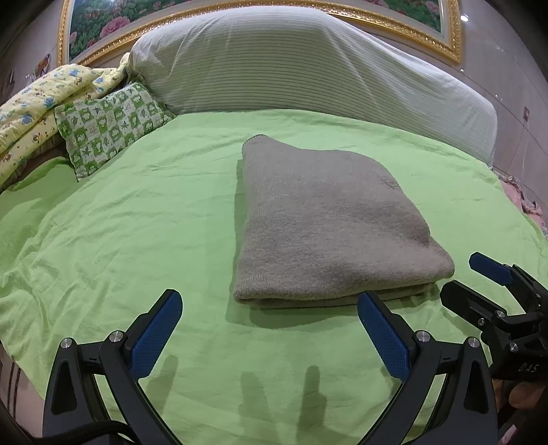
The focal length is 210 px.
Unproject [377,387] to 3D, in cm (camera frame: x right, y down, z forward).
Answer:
(8.8, 12.9, 12.1)

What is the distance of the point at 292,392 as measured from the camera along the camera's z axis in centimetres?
12.3

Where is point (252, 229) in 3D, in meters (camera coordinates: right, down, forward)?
(-0.014, -0.001, 0.181)

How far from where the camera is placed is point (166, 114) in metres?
0.535

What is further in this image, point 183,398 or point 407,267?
point 407,267

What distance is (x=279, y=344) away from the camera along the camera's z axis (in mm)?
153

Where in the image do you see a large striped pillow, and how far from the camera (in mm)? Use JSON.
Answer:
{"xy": [291, 65], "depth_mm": 430}

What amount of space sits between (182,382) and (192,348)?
0.031 meters

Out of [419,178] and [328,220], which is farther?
[419,178]

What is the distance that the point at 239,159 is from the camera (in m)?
0.384

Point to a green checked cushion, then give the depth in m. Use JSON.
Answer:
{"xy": [109, 126], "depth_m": 0.401}

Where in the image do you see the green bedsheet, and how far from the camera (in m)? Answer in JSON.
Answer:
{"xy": [120, 223], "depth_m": 0.250}

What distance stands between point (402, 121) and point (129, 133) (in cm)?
78.9

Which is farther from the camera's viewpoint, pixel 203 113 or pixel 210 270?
pixel 203 113

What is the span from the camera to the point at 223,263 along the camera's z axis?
0.694ft

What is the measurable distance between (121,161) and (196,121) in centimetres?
23.2

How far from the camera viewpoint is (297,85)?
1.542 feet

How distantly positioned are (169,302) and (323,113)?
23.20 inches

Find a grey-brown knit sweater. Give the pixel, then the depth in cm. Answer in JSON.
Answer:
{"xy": [325, 223], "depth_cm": 19.0}

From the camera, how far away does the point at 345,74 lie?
42.3 centimetres

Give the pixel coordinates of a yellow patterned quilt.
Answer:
(34, 102)

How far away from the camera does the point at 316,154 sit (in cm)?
28.9
